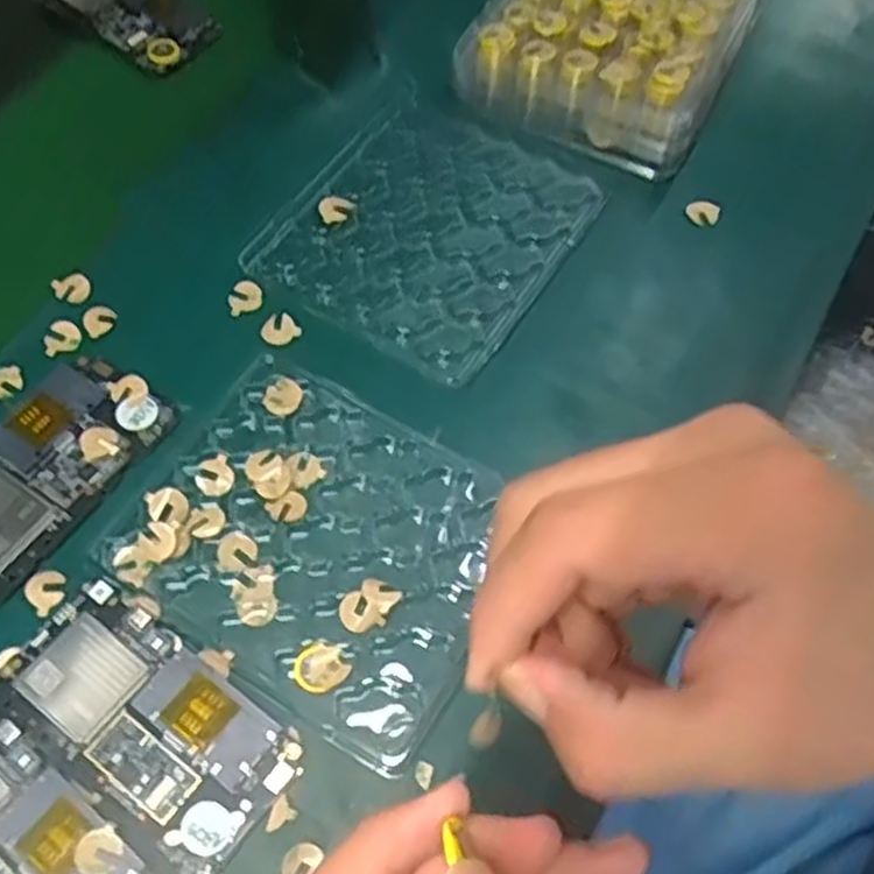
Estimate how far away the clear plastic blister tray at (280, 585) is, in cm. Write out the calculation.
Edge pixels: (145, 491), (448, 701)
Real span ≈ 17.1 cm
Apparent span = √((448 - 145)² + (701 - 491)²) = 369 px
Focal length ≈ 890 px
Depth = focal length · real span / apparent span = 890 · 17.1 / 369 = 41.2 cm
